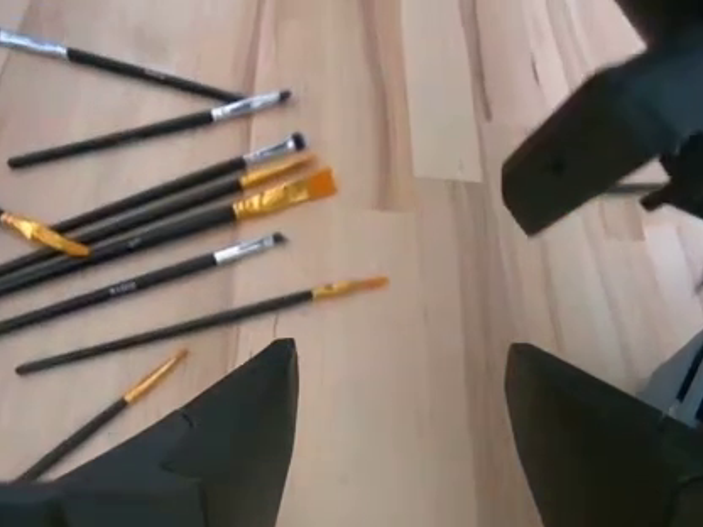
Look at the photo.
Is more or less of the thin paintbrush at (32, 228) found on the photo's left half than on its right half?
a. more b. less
a
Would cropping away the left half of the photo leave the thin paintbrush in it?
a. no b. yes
a
